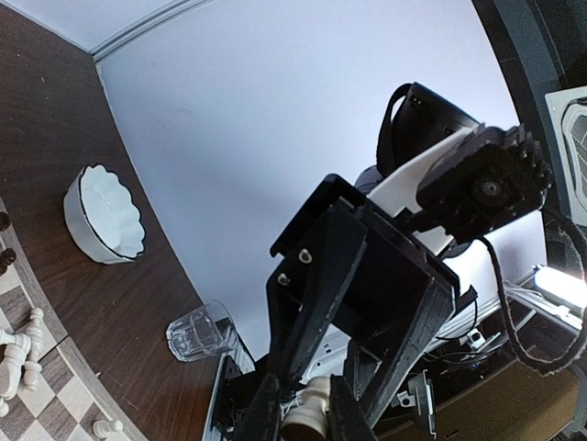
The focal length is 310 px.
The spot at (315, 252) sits 0.135 m from the camera.
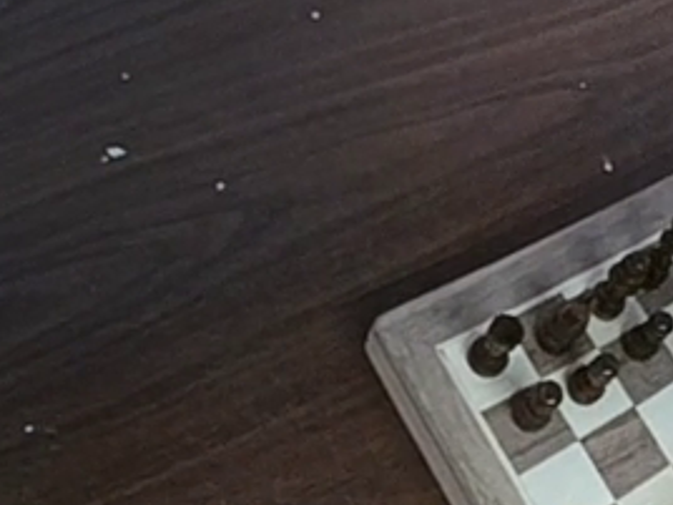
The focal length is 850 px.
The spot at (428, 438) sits 0.334 m from the camera.
